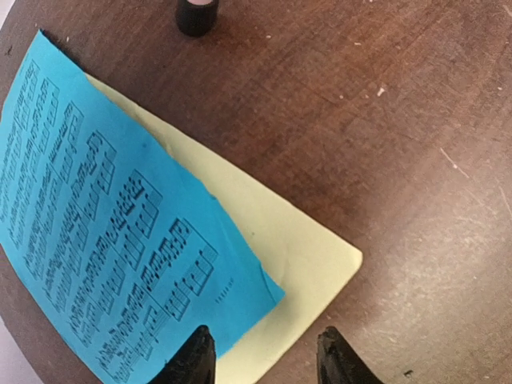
lateral correction for the blue sheet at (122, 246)	Left.
the blue sheet up/down offset (gripper frame)	4 millimeters up.
end effector to the blue sheet axial	54 millimeters.
